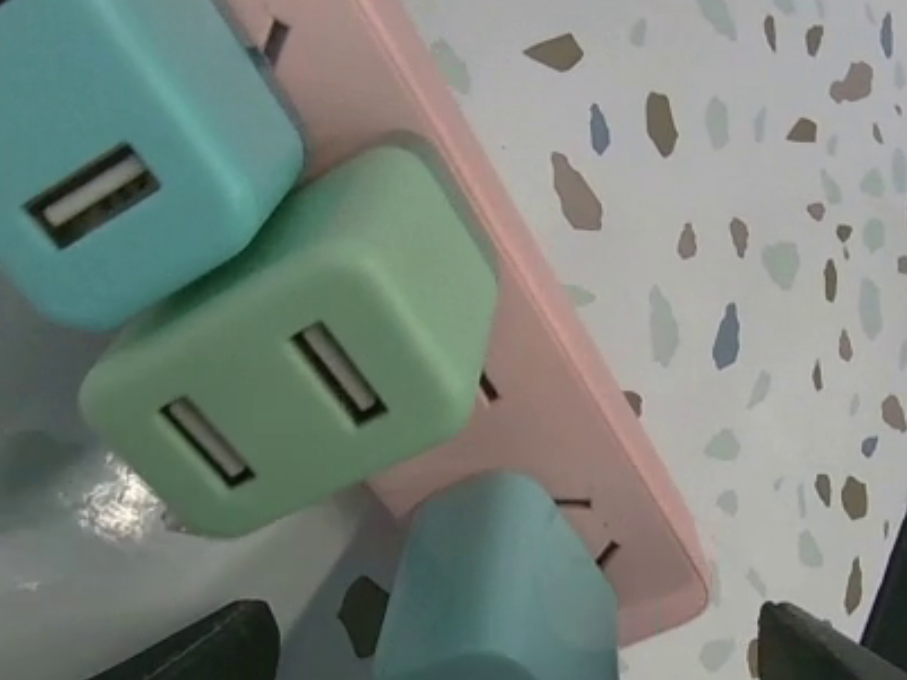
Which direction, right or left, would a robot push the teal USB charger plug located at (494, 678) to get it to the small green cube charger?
Left.
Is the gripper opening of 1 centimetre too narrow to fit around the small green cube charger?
Yes.
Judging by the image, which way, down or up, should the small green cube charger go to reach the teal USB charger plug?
Down.
